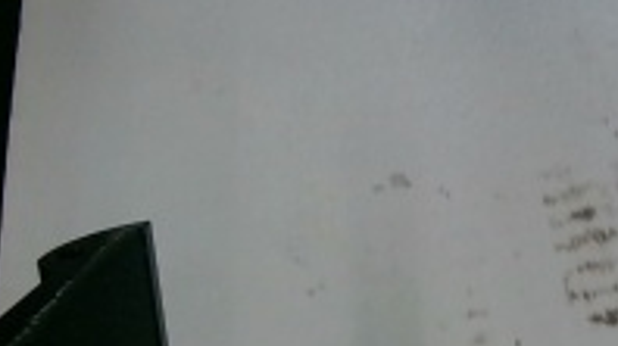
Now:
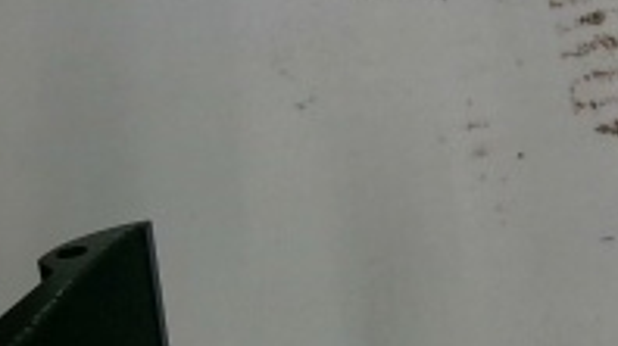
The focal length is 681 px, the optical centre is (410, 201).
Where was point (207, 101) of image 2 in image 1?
[224, 285]
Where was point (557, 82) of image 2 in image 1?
[551, 273]
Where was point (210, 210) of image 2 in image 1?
out of view
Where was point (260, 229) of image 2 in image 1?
out of view
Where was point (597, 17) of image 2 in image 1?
[588, 212]
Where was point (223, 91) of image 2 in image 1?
[239, 277]
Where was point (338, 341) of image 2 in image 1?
out of view
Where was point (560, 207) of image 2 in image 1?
out of view
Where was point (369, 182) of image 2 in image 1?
out of view
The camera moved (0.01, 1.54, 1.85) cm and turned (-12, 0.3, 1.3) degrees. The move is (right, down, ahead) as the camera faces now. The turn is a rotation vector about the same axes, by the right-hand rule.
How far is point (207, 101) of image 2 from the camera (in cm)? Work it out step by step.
Match in image 1: (224, 285)
Lens distortion: small
Without the rotation = (224, 285) rotated by (12, -0.3, -1.3) degrees = (221, 146)
Shift in y = 146 - 101 = 45 px
Pixels from centre = 146 - 201 = -55 px
Depth = (focal length * move down - pixels from centre * move ahead) / shift = (681 * 1.54 - (-55) * 1.85) / 45 = (1048.74 - (-101.75)) / 45 = 1150.49 / 45 = 25.6 cm
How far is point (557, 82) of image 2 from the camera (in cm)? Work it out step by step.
Match in image 1: (551, 273)
Lens distortion: small
Without the rotation = (551, 273) rotated by (12, -0.3, -1.3) degrees = (547, 127)
Shift in y = 127 - 82 = 45 px
Pixels from centre = 127 - 201 = -74 px
Depth = (focal length * move down - pixels from centre * move ahead) / shift = (681 * 1.54 - (-74) * 1.85) / 45 = (1048.74 - (-136.9)) / 45 = 1185.64 / 45 = 26.3 cm
